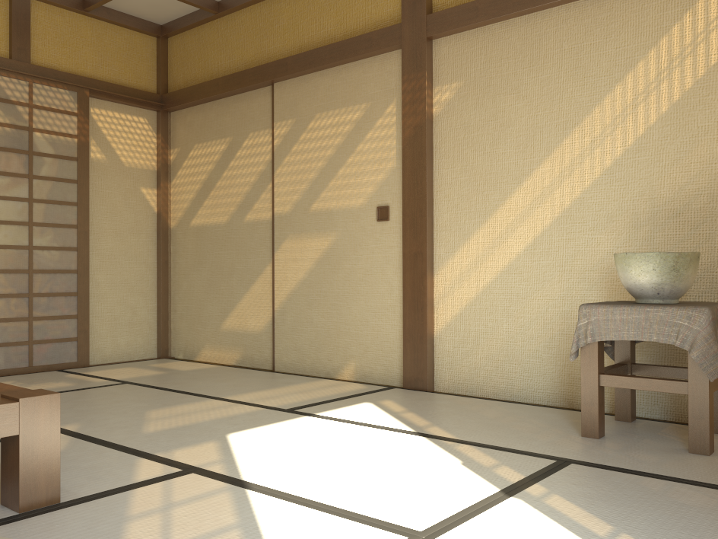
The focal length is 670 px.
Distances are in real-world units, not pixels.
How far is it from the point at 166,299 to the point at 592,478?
14.8ft

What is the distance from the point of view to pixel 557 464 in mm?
2585

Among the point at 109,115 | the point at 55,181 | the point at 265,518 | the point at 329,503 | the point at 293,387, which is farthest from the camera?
the point at 109,115

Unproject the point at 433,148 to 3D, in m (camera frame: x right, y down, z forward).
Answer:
(0.48, -0.77, 4.30)

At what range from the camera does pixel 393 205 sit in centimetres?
450

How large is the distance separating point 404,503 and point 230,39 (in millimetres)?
4479

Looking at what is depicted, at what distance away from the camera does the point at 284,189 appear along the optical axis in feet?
16.9

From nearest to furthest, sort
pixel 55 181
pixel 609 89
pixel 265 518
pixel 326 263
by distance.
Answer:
1. pixel 265 518
2. pixel 609 89
3. pixel 326 263
4. pixel 55 181

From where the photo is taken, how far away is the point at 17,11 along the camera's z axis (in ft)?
16.7

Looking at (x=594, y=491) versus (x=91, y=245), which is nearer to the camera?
(x=594, y=491)

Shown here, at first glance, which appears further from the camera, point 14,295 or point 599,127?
point 14,295

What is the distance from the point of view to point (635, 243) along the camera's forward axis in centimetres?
352

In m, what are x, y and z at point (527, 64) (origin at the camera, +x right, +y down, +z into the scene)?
(0.97, -1.18, 3.90)

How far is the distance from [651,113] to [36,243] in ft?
14.2

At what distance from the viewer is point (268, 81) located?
5191mm

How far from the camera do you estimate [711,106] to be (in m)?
3.30

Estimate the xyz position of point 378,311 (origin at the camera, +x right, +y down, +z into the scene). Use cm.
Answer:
(13, 29, 458)

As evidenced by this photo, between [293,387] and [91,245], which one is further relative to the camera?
[91,245]

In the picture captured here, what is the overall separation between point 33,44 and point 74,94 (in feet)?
1.50

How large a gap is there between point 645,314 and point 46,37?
4.86m

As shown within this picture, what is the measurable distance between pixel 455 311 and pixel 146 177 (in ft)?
10.7

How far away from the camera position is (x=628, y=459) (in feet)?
8.69

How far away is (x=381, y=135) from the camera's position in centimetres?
457
